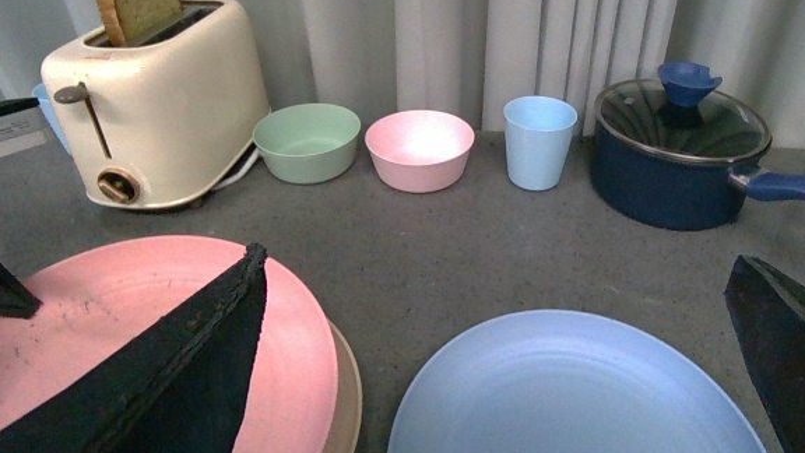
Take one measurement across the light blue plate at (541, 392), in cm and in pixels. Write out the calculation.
Actual span ≈ 20.8 cm
Edges: (407, 392), (723, 392)
Apparent span = 723 - 407 = 316 px
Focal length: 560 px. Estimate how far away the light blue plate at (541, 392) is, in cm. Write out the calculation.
Depth = focal length · actual span / apparent span = 560 · 20.8 / 316 = 36.9 cm
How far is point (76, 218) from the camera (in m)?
0.552
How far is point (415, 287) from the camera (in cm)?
47.7
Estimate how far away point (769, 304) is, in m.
0.088
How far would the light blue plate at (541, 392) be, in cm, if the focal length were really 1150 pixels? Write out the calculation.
Depth = focal length · actual span / apparent span = 1150 · 20.8 / 316 = 75.7 cm
